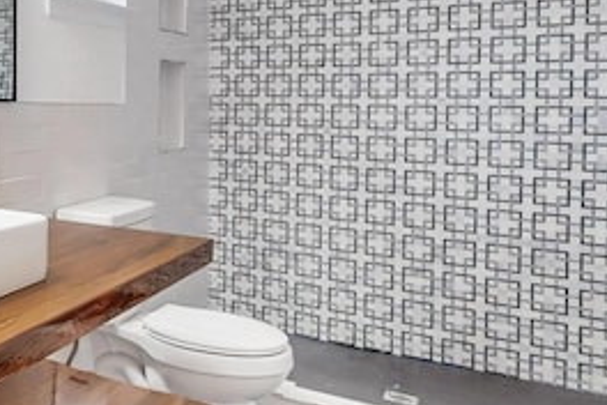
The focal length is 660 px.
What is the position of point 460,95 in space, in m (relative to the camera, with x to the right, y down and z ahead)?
(0.61, -0.46, 2.93)

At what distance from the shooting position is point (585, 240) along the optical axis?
2.89 m

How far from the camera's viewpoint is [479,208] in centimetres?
297

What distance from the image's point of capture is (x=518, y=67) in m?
2.87

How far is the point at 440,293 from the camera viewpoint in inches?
119

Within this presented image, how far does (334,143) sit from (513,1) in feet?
2.99

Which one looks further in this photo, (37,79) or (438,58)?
(438,58)

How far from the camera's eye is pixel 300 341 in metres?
3.13

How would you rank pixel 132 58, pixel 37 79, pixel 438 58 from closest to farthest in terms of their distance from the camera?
pixel 37 79 < pixel 132 58 < pixel 438 58

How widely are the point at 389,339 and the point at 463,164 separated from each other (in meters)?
0.80

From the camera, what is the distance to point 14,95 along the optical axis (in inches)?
69.3

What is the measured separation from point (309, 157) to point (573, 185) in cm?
101

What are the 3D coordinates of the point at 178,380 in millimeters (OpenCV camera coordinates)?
(-377, 514, 1977)

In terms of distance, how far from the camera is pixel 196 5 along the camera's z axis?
9.89 ft

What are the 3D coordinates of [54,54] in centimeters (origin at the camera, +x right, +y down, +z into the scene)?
(-79, -47, 195)

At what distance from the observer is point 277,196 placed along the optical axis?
10.5ft

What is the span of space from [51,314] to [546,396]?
2269 mm

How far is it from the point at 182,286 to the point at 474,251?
120 cm

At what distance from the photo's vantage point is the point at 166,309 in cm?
217

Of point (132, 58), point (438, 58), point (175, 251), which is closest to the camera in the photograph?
point (175, 251)

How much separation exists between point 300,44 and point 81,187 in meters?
1.35

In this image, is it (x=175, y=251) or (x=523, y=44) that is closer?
(x=175, y=251)
